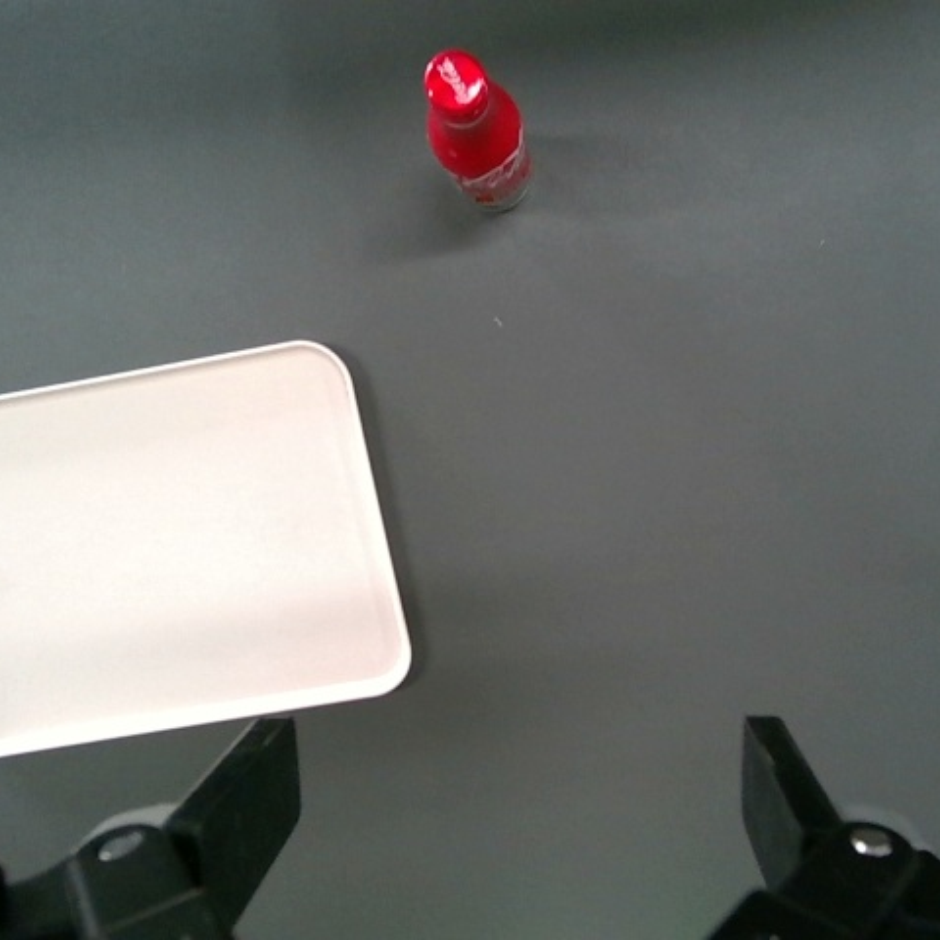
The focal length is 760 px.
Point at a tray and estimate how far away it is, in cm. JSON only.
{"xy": [155, 549], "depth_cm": 55.7}
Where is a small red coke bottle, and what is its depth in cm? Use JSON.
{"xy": [474, 116], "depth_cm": 36.0}
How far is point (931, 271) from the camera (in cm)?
52.7
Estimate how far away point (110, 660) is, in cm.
57.1
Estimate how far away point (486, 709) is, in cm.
57.8
